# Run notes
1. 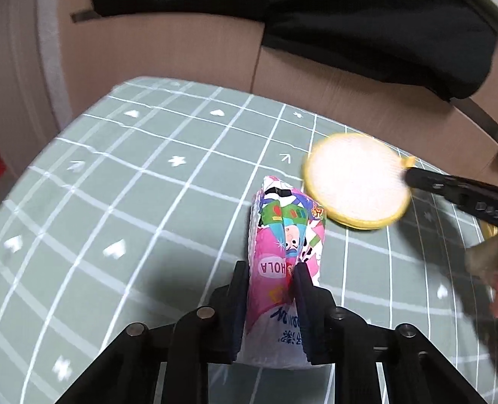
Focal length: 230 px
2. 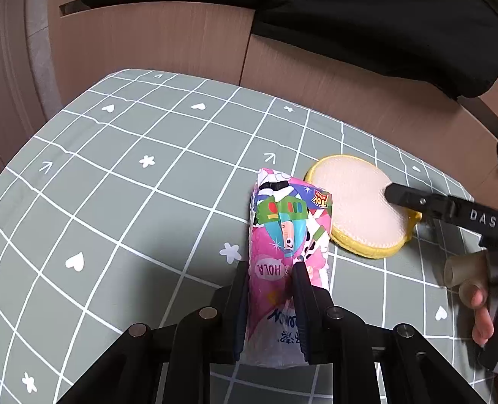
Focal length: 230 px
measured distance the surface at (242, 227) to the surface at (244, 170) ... 2 in.
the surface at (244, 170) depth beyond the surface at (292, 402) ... 4 in.
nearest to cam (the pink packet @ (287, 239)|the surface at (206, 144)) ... The pink packet @ (287, 239).
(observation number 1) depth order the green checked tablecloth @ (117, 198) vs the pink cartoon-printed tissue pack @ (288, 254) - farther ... The green checked tablecloth.
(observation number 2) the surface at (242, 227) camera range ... 6 in.
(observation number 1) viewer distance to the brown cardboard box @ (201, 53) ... 12 in.
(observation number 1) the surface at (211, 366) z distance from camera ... 4 in.
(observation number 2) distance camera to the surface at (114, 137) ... 7 in.
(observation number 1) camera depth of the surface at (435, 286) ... 6 in.
